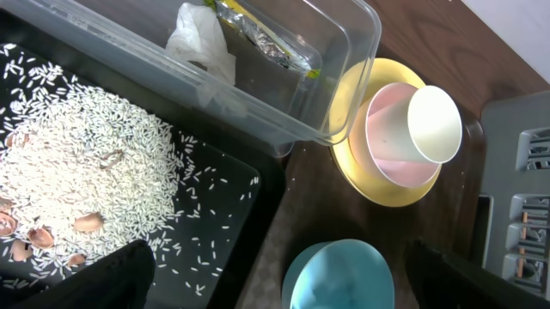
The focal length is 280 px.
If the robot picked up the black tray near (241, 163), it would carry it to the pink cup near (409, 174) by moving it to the right in the frame.
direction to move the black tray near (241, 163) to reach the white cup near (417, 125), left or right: right
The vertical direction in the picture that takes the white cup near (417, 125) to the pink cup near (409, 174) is down.
